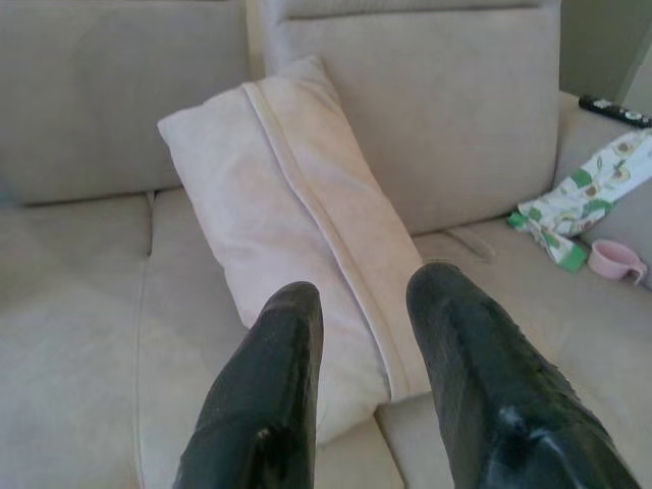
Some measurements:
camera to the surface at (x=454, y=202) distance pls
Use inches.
Looks like 32.3 inches.

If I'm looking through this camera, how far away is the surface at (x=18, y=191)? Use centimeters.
Maybe 88.6 centimeters.

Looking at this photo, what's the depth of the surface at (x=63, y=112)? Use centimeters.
Roughly 85.2 centimeters from the viewpoint.

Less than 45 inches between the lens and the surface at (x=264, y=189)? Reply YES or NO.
YES

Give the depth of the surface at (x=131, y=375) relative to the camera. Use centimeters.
Depth: 54.7 centimeters.

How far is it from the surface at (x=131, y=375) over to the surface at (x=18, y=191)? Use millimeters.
roughly 611 millimeters

